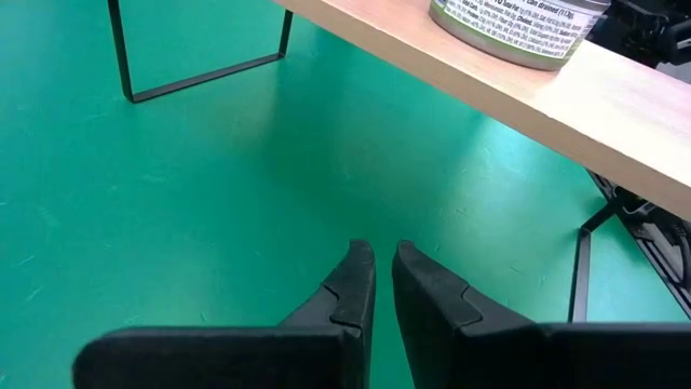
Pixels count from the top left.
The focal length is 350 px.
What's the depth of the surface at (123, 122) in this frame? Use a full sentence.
In this image, the depth of the surface at (123, 122) is roughly 27.9 centimetres.
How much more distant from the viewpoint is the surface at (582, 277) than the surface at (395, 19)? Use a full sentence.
Behind the surface at (395, 19), at a greater camera distance, sits the surface at (582, 277), by 13.1 centimetres.
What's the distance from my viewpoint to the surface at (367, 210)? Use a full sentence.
The z-distance from the camera to the surface at (367, 210) is 28.9 centimetres.
